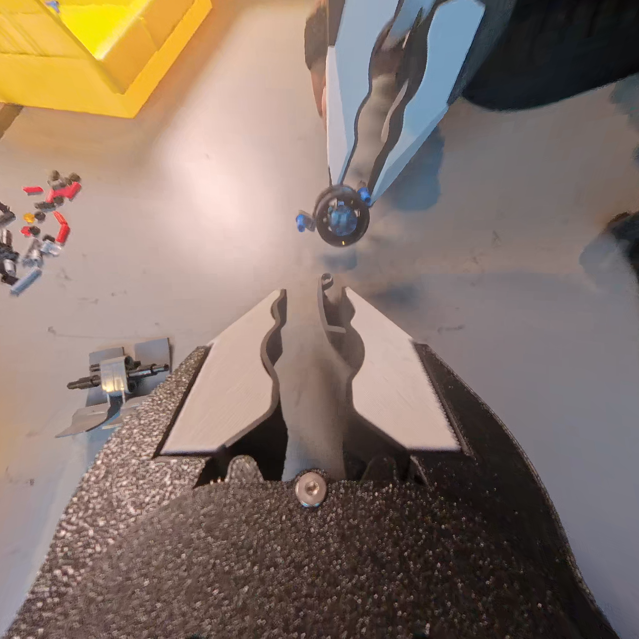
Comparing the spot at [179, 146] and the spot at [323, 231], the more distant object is the spot at [179, 146].
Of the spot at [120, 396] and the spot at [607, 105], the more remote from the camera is the spot at [607, 105].
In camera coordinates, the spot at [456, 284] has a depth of 16.9 centimeters.
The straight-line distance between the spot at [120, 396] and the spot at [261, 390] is 14.5 centimeters.
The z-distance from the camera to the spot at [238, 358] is 8.9 centimeters.
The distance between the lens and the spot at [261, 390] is 7.8 centimeters.
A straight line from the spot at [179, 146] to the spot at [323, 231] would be 18.7 centimeters long.
